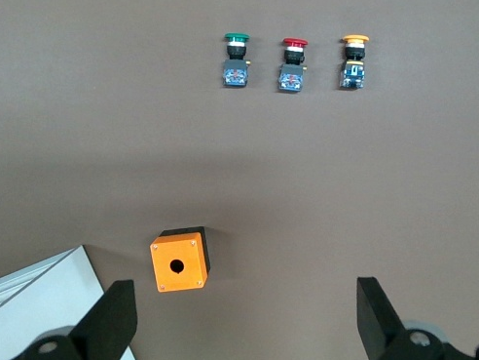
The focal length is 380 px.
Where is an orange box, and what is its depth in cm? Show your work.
Pixel: (181, 262)
Edge pixels: (176, 229), (184, 289)
Apparent size = √((184 - 176)² + (289 - 229)²) = 61 px
Physical size ≈ 9.6 cm
Depth = focal length × physical size / apparent size = 380 × 9.6 / 61 = 59.8 cm
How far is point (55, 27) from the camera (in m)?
0.596
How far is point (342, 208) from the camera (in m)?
0.623
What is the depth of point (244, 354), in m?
0.661
